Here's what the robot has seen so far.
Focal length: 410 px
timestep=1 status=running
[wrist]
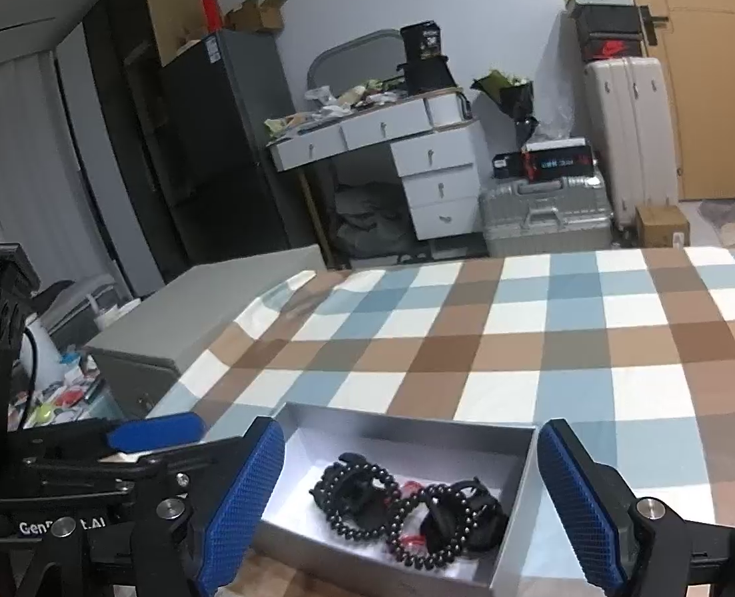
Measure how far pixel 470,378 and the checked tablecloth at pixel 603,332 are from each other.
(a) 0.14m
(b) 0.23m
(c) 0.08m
a
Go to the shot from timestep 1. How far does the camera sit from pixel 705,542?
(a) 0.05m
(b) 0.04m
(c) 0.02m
a
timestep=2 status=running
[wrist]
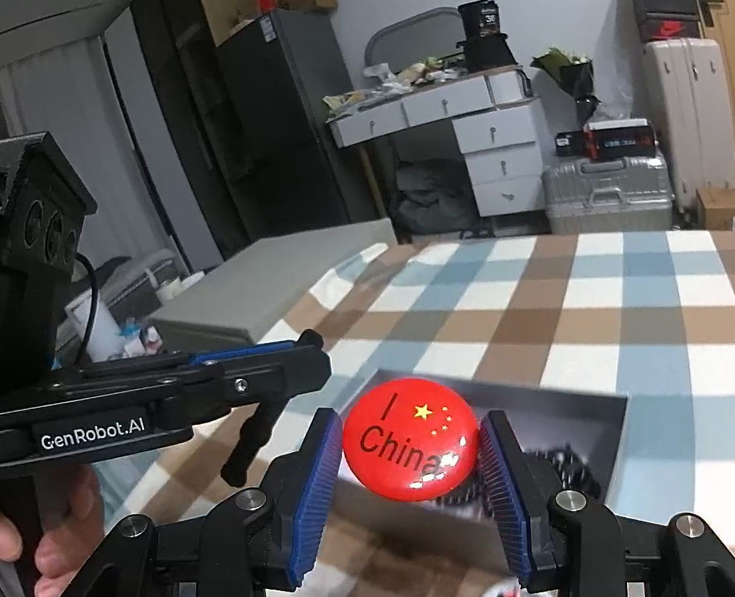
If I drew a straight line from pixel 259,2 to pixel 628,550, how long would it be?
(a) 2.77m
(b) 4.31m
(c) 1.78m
a
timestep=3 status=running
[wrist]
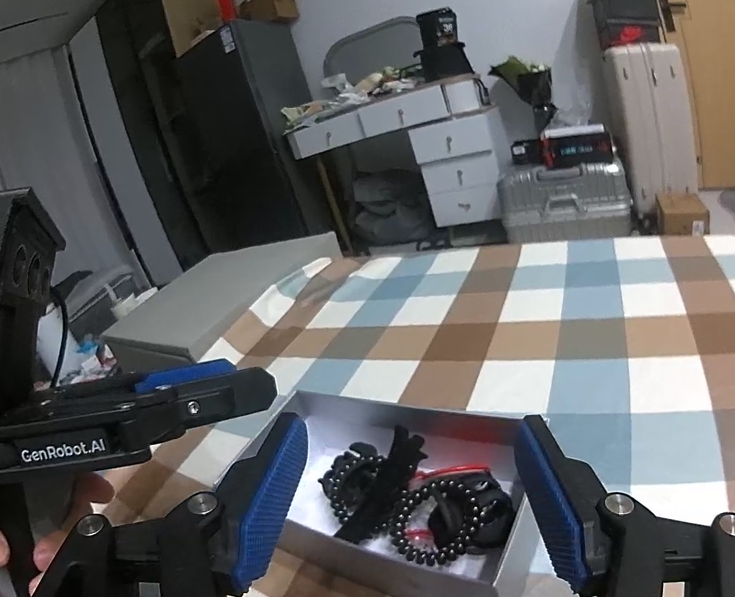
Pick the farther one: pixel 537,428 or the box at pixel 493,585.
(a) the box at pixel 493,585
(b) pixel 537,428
a
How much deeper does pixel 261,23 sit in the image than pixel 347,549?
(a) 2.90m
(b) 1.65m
b
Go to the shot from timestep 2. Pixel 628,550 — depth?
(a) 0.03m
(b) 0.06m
b
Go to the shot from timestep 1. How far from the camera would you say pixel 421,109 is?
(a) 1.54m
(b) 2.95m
a
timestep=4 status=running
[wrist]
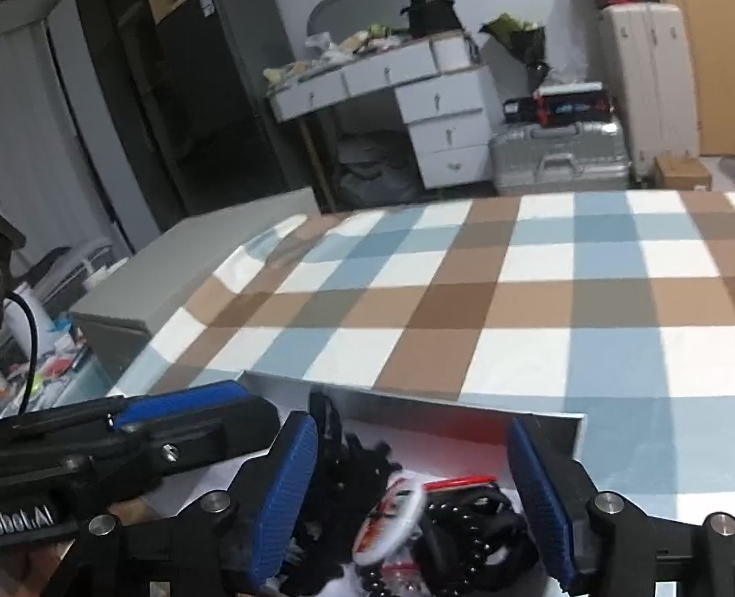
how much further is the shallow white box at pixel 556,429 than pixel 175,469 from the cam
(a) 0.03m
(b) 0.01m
a
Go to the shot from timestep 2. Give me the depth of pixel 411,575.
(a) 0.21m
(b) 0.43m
a
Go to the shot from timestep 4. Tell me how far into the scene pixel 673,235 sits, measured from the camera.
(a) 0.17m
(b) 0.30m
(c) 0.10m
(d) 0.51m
b
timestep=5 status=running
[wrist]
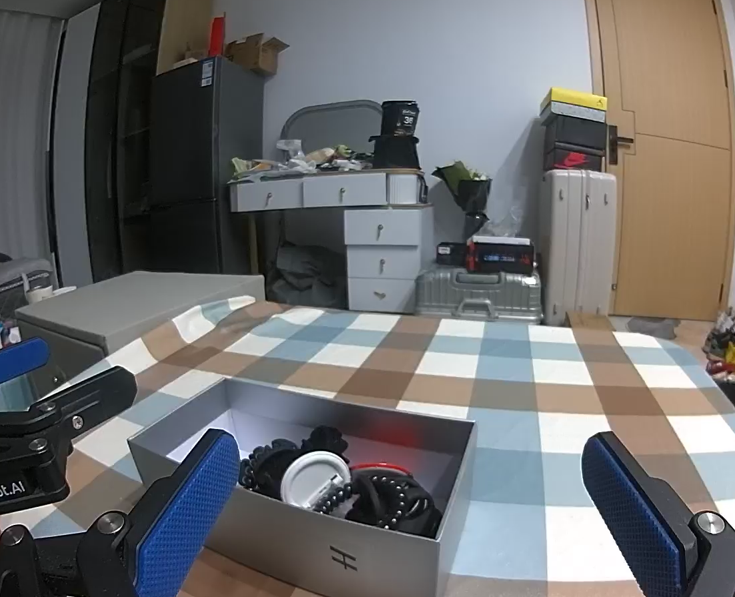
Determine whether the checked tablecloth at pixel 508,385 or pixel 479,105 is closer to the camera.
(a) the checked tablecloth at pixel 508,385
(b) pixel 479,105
a
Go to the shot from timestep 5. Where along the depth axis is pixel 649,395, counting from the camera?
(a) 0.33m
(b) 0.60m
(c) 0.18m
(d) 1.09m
a
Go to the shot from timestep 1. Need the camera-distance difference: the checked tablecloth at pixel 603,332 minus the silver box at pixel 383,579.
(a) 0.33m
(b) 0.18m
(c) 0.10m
b
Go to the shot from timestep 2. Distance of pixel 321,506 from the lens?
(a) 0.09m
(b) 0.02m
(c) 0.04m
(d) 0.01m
a
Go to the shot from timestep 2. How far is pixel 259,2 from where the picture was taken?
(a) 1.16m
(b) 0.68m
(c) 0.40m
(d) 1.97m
d
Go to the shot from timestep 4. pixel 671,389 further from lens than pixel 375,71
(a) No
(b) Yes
a
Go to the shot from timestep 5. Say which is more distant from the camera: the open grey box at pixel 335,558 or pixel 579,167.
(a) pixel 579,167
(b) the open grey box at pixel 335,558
a
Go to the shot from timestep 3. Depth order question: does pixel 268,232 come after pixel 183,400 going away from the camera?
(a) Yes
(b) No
a
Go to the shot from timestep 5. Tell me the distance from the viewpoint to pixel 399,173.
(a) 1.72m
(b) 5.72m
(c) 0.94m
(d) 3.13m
a
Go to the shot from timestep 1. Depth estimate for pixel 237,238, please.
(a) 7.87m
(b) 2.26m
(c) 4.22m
b
